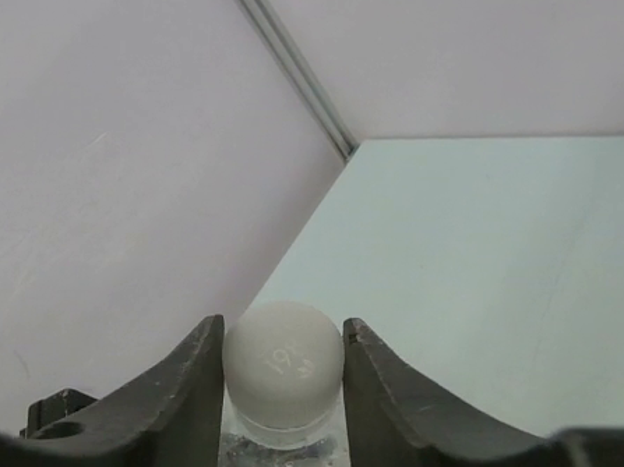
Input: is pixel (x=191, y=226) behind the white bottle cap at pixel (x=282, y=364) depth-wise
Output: yes
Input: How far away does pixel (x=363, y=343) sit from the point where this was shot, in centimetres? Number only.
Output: 11.9
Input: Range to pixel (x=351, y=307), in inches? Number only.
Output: 29.3
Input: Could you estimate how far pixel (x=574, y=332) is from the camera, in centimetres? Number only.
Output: 55.6
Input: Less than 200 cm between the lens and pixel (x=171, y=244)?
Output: yes
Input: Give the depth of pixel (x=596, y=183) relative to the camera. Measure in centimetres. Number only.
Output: 66.7
